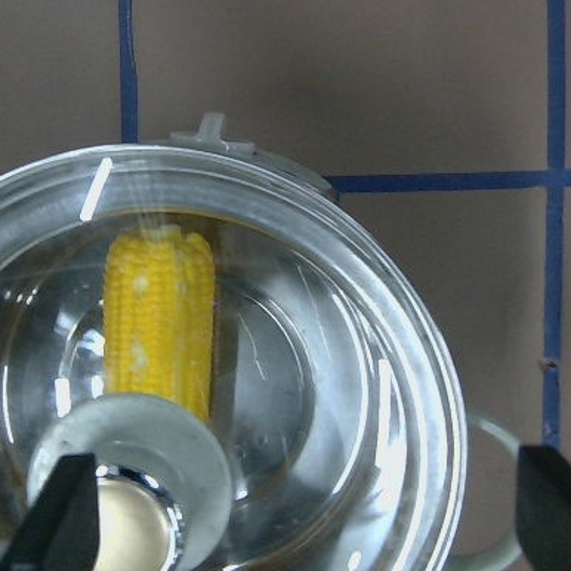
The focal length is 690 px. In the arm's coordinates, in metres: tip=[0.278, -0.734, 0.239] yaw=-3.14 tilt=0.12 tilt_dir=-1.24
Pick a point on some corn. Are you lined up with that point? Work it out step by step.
Corn: pixel (157, 271)
Going straight down, the gripper lands at: (293, 329)
Gap right in the image ~ -0.060 m
Gap up in the image ~ 0.036 m
Image right, in the arm's axes = (cos(yaw), sin(yaw)) = (cos(-3.14), sin(-3.14)) = (-1.000, -0.002)
Image up, in the arm's axes = (-sin(yaw), cos(yaw)) = (0.002, -1.000)
Move = gap right * image right + gap up * image up = -0.060 * (-1.000, -0.002) + 0.036 * (0.002, -1.000) = (0.060, -0.036) m
Target = tip + move = (0.278, -0.734) + (0.060, -0.036) = (0.338, -0.770) m
Distance to move = sqrt(0.060**2 + (-0.036)**2) = 0.070 m
Lined up (within 0.02 m)? 0.070 >= 0.02, so no
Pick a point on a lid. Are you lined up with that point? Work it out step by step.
Lid: pixel (323, 386)
Going straight down, the gripper lands at: (293, 329)
Gap right in the image ~ 0.015 m
Gap up in the image ~ -0.031 m
Image right, in the arm's axes = (cos(yaw), sin(yaw)) = (cos(-3.14), sin(-3.14)) = (-1.000, -0.002)
Image up, in the arm's axes = (-sin(yaw), cos(yaw)) = (0.002, -1.000)
Move = gap right * image right + gap up * image up = 0.015 * (-1.000, -0.002) + (-0.031) * (0.002, -1.000) = (-0.015, 0.031) m
Target = tip + move = (0.278, -0.734) + (-0.015, 0.031) = (0.263, -0.703) m
Distance to move = sqrt((-0.015)**2 + 0.031**2) = 0.034 m
Lined up (within 0.02 m)? 0.034 >= 0.02, so no
